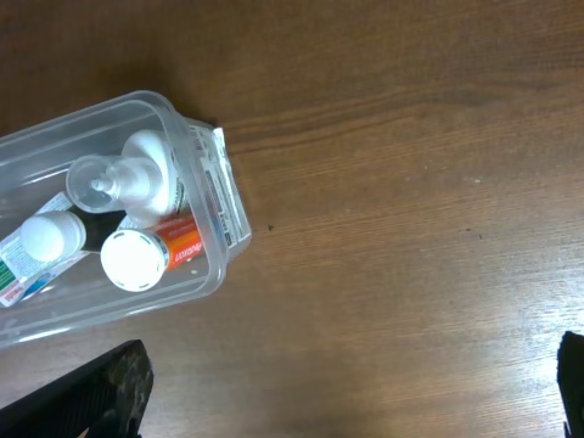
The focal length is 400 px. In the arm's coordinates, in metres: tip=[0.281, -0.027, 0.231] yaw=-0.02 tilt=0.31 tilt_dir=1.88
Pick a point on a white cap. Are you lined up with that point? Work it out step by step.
White cap: pixel (54, 229)
Where the gripper would land: (369, 220)
Error right in the picture ~ -0.188 m
Error up in the picture ~ 0.007 m (measured parallel to the ground, though from here the point appears below the landing spot)
Picture right, in the arm's axes = (cos(yaw), sin(yaw)) = (cos(-0.02), sin(-0.02)) = (1.000, -0.020)
Picture up, in the arm's axes = (-sin(yaw), cos(yaw)) = (0.020, 1.000)
Move = error right * picture right + error up * picture up = -0.188 * (1.000, -0.020) + 0.007 * (0.020, 1.000) = (-0.188, 0.011) m
Target = tip + move = (0.281, -0.027) + (-0.188, 0.011) = (0.093, -0.016) m
Distance to move = sqrt((-0.188)**2 + 0.011**2) = 0.188 m
Lined up (within 0.02 m)? 0.188 >= 0.02, so no
